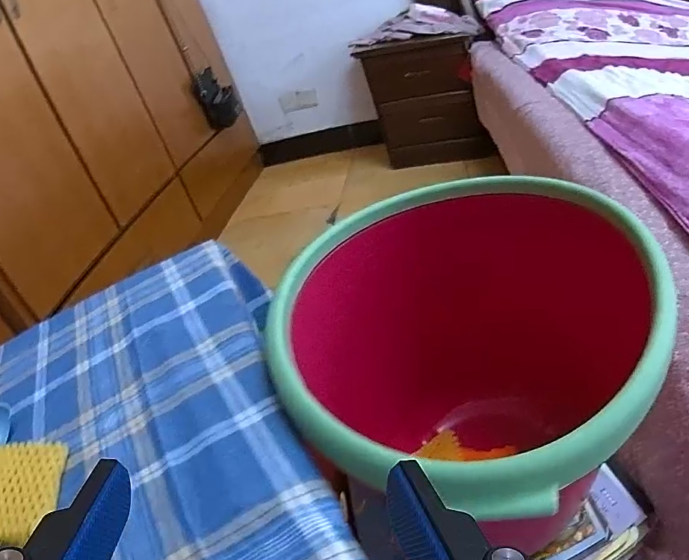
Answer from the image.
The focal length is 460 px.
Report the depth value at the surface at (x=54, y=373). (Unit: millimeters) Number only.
342
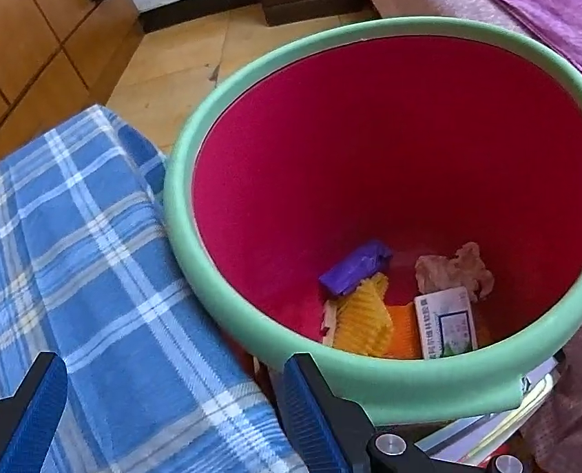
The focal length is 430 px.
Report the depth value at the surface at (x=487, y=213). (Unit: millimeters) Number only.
337
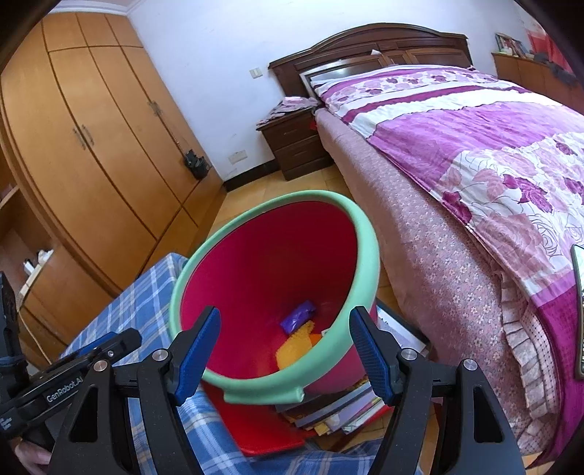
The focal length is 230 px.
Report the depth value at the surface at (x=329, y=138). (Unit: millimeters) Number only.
1086
